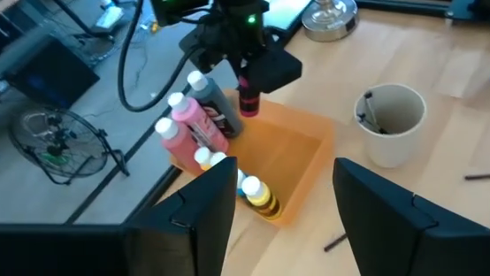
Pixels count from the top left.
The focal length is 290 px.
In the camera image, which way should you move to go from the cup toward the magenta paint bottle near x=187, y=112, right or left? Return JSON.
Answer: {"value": "left"}
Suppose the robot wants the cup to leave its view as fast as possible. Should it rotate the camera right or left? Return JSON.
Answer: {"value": "left"}
